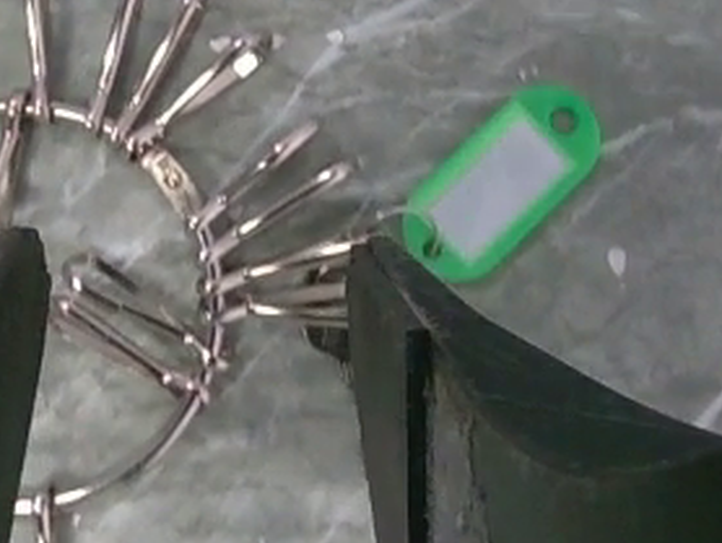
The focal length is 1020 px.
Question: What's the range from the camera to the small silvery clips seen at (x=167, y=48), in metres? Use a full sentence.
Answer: The small silvery clips seen at (x=167, y=48) is at a depth of 0.208 m.

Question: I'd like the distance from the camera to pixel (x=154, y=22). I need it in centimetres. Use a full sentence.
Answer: The camera is separated from pixel (x=154, y=22) by 21.0 cm.

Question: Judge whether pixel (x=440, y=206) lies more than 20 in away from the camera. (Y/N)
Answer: N

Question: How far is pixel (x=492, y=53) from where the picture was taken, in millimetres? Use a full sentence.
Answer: The z-distance from the camera to pixel (x=492, y=53) is 217 mm.

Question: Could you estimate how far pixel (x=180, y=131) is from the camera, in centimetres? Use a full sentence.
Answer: Looking through the camera, pixel (x=180, y=131) is about 21.0 cm away.

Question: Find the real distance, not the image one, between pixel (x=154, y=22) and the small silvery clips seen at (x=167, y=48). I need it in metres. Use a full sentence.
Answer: The direct distance between pixel (x=154, y=22) and the small silvery clips seen at (x=167, y=48) works out to 0.008 m.

